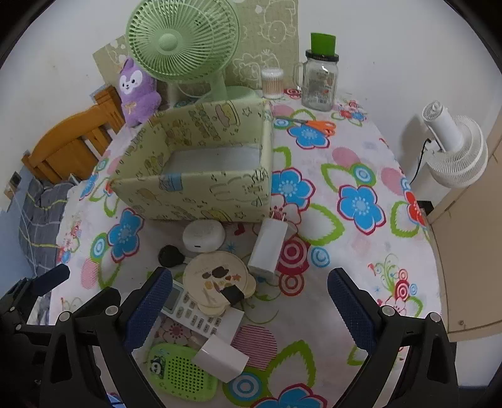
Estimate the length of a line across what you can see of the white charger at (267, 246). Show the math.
Real size ≈ 2.7 cm
Opposite edges: (255, 243), (281, 251)
Apparent size = √((281 − 255)² + (251 − 243)²) = 27 px
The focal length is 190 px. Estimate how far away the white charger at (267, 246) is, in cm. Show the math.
Depth = focal length × real size / apparent size = 190 × 2.7 / 27 = 19.0 cm
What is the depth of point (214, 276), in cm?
20.5
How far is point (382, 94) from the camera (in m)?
0.420
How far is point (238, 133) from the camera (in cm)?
29.3
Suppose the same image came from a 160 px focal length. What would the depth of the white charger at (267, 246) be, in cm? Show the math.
Depth = focal length × real size / apparent size = 160 × 2.7 / 27 = 16.0 cm
